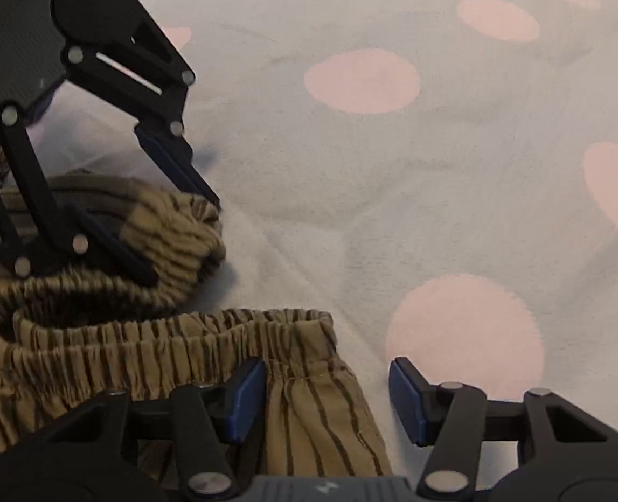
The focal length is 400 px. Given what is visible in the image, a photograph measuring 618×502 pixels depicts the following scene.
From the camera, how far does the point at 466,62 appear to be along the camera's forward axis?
209 millimetres

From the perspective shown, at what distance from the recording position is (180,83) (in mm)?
175

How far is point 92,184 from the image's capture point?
164 mm

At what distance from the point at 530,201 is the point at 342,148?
0.296 ft

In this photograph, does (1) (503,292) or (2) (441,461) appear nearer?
(2) (441,461)

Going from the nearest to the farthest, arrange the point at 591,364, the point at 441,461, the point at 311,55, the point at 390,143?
1. the point at 441,461
2. the point at 591,364
3. the point at 390,143
4. the point at 311,55

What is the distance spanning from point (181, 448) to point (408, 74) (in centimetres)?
21.2

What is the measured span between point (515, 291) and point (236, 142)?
0.147 metres

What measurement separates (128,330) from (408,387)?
91 mm

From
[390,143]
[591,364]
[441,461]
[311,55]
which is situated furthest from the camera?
[311,55]

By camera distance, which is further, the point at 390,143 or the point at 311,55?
the point at 311,55

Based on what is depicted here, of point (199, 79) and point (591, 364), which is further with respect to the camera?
point (199, 79)

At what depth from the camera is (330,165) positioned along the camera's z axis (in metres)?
0.183

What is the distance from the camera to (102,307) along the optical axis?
0.473ft

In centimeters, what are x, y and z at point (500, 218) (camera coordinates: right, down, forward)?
(8.2, -1.5, 15.9)

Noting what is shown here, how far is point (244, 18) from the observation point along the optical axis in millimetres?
257

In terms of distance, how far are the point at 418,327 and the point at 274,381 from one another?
5.6cm

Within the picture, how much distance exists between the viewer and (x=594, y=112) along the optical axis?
183 mm

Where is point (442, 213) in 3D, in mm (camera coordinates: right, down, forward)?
(56, -16, 164)

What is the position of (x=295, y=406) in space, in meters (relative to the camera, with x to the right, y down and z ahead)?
(-0.004, 0.046, 0.114)

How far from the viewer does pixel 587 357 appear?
0.126m

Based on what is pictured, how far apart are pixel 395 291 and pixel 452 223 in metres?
0.039

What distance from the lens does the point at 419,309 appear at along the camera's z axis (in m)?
0.146
